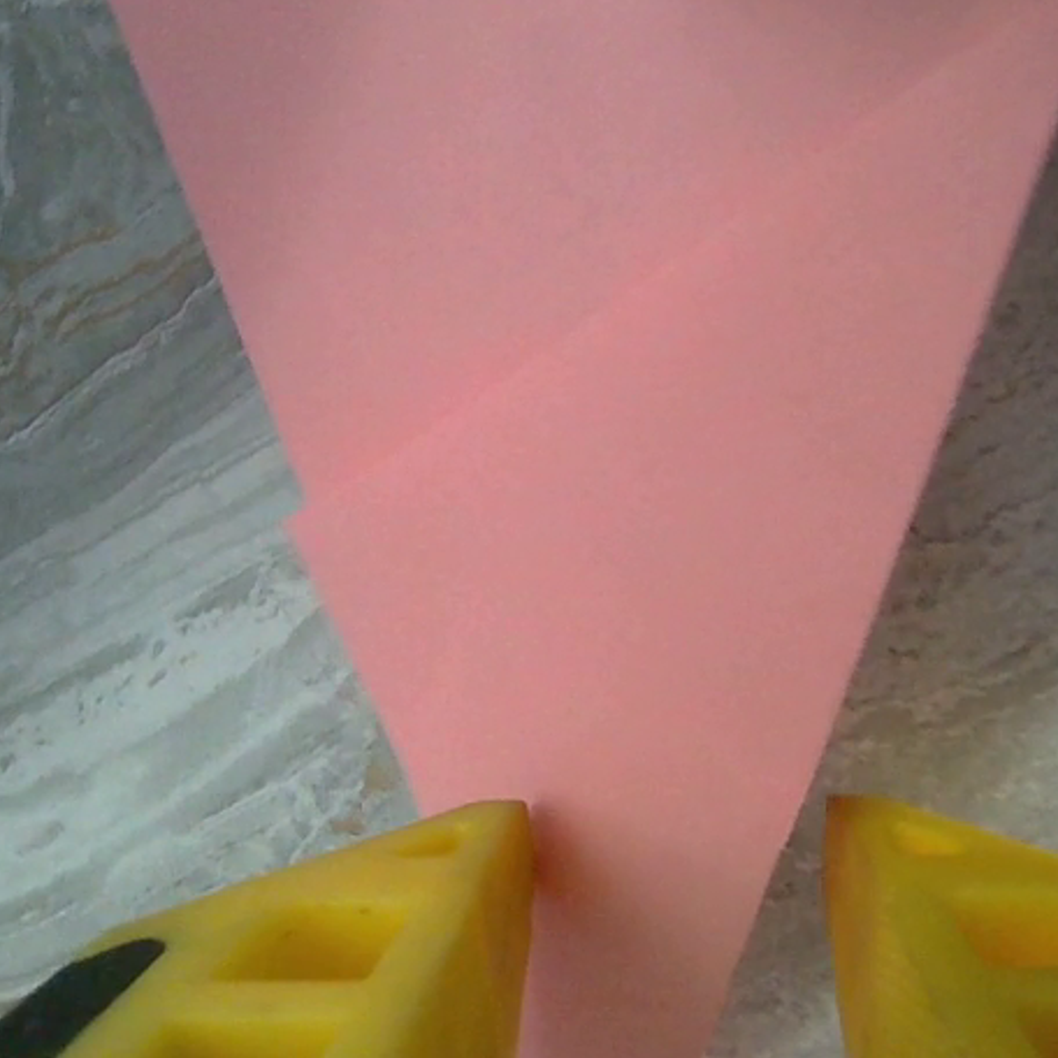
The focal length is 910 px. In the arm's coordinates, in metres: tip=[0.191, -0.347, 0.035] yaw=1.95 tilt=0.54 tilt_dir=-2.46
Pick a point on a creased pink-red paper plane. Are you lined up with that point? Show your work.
Creased pink-red paper plane: pixel (611, 251)
Going straight down, the gripper lands at: (680, 838)
Offset right in the picture ≈ -0.009 m
Offset up in the picture ≈ 0.067 m
Picture right, in the arm's axes = (cos(yaw), sin(yaw)) = (cos(1.95), sin(1.95)) = (-0.370, 0.929)
Picture up, in the arm's axes = (-sin(yaw), cos(yaw)) = (-0.929, -0.370)
Move = offset right × picture right + offset up × picture up = -0.009 × (-0.370, 0.929) + 0.067 × (-0.929, -0.370) = (-0.059, -0.033) m
New position = tip + move = (0.191, -0.347) + (-0.059, -0.033) = (0.132, -0.380) m
Length of the move = √((-0.059)² + (-0.033)²) = 0.068 m
Lined up (within 0.02 m)? 0.068 ≥ 0.02, so no
